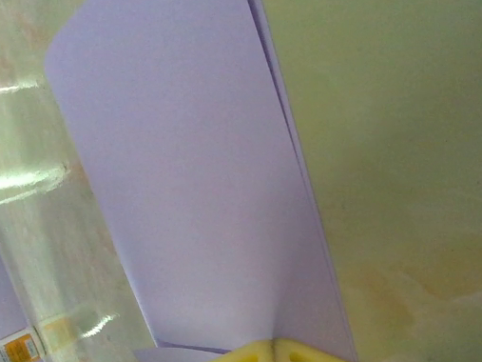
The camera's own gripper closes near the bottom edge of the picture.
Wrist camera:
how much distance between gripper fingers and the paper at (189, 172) 0.05 m
